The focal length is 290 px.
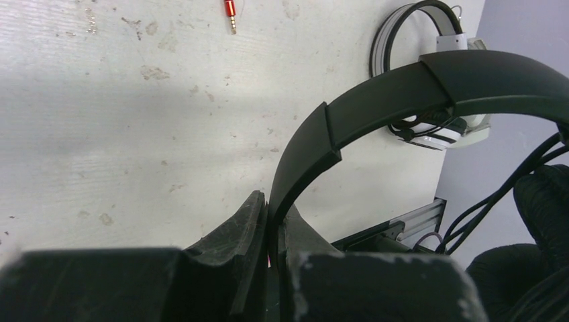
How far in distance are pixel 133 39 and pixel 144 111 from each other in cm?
5.3

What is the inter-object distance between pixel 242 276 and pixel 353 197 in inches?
16.37

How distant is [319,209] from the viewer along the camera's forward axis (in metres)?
0.412

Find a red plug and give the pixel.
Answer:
[230, 7]

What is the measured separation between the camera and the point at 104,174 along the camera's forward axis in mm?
223

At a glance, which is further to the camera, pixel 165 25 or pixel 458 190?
pixel 458 190

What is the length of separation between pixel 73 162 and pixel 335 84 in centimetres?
28.4

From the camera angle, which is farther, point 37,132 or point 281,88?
point 281,88

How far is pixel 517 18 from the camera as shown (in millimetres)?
589

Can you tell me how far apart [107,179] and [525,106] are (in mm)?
252

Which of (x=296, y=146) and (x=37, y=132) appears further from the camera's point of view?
(x=37, y=132)

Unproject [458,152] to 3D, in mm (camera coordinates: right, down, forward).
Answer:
(422, -29, 693)

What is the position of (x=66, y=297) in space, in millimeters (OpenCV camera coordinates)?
(-23, 14, 31)

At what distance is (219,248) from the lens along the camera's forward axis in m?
0.076

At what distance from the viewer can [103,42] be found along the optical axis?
0.200m

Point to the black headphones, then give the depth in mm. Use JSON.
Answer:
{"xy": [376, 107], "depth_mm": 76}

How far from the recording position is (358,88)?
3.33 inches

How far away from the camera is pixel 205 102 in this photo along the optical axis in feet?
0.854

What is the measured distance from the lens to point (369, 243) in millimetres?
516
